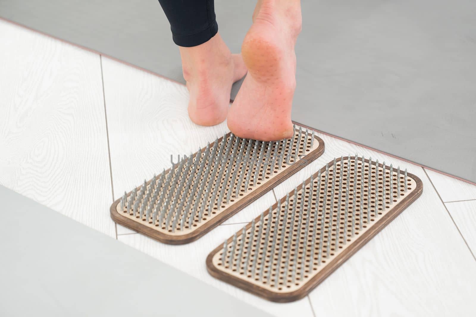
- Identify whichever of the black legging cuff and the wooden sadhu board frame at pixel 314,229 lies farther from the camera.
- It's the black legging cuff.
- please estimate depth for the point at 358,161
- That's 1.3 m.
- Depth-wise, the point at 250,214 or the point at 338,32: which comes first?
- It's the point at 250,214.
